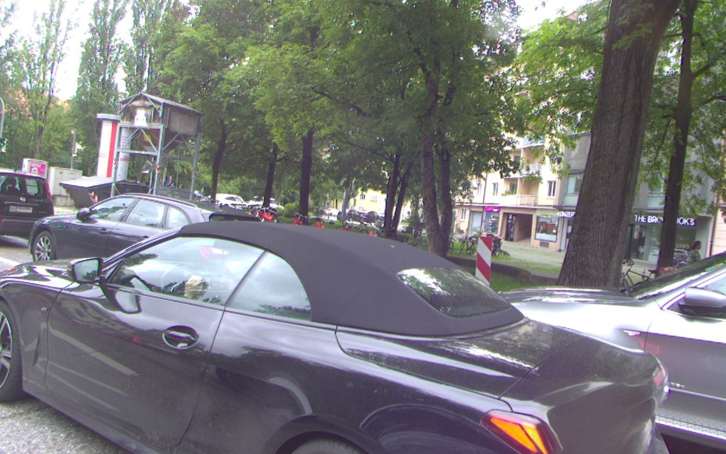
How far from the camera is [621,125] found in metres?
9.47

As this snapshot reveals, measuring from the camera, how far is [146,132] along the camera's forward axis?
19.2m

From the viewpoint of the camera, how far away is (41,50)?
5854cm

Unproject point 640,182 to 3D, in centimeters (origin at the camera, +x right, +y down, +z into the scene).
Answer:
(508, -79, 964)

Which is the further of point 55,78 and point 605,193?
point 55,78

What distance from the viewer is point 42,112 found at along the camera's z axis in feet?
189

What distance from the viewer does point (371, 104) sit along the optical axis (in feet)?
40.9

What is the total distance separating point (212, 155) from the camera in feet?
93.0

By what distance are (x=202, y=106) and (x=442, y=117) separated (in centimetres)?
1166

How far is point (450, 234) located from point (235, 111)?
8.71 metres

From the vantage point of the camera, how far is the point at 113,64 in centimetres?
6145

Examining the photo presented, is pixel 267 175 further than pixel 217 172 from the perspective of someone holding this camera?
Yes

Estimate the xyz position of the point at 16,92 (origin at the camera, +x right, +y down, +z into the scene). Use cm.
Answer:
(-3510, -1312, 5383)

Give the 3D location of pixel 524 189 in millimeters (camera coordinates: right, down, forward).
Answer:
(15264, -3400, 49729)

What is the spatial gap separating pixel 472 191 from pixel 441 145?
14.5 meters

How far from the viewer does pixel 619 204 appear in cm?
934

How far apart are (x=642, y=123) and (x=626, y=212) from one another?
1.58 metres

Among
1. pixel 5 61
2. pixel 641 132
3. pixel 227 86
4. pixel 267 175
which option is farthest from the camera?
pixel 5 61

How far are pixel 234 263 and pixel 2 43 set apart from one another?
209ft

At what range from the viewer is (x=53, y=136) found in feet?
192

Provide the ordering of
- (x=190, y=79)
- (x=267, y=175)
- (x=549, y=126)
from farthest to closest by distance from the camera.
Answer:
(x=267, y=175) > (x=549, y=126) > (x=190, y=79)

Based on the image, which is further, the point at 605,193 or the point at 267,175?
the point at 267,175

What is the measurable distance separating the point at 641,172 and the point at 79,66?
66.3 m
